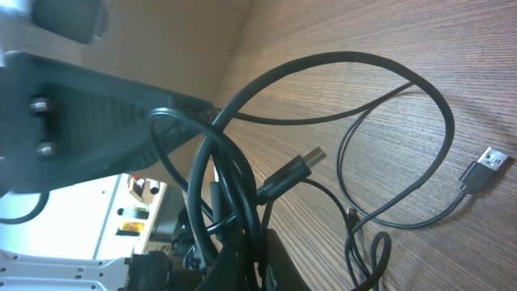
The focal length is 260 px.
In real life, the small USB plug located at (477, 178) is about 0.033 m long.
